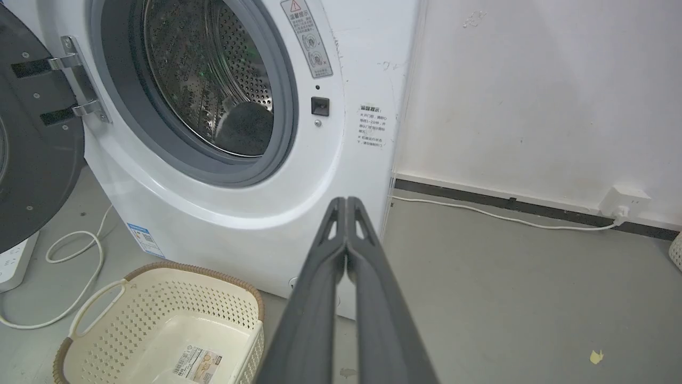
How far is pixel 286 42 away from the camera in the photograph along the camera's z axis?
0.29 meters

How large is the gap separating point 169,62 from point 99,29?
0.12 meters

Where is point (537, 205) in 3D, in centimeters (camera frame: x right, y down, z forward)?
(63.6, 5.2, 82.1)

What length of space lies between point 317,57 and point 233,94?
0.34 meters

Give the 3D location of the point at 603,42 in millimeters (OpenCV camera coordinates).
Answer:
(618, -343, 573)

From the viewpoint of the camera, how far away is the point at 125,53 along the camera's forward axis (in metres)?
0.41

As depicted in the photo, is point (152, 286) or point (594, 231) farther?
point (594, 231)

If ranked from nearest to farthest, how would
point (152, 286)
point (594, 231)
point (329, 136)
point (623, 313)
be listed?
point (329, 136)
point (152, 286)
point (623, 313)
point (594, 231)

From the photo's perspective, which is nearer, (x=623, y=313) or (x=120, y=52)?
(x=120, y=52)

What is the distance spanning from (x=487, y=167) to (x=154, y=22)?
0.90 meters

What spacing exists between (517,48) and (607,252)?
0.65m

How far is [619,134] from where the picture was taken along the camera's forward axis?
661mm

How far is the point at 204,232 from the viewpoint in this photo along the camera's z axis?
528 millimetres

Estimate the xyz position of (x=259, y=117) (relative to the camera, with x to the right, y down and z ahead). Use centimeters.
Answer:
(-16.9, -15.2, 55.0)

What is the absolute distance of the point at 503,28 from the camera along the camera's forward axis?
0.62m

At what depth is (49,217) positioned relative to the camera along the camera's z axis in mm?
435

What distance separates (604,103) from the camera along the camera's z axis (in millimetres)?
635

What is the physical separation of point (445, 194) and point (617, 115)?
0.49 m

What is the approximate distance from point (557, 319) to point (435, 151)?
53.8cm

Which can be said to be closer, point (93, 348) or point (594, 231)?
point (93, 348)

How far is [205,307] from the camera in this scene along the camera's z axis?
22.19 inches

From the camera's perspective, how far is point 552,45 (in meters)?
0.61

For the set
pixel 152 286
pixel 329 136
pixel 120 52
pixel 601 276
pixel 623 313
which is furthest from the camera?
pixel 601 276
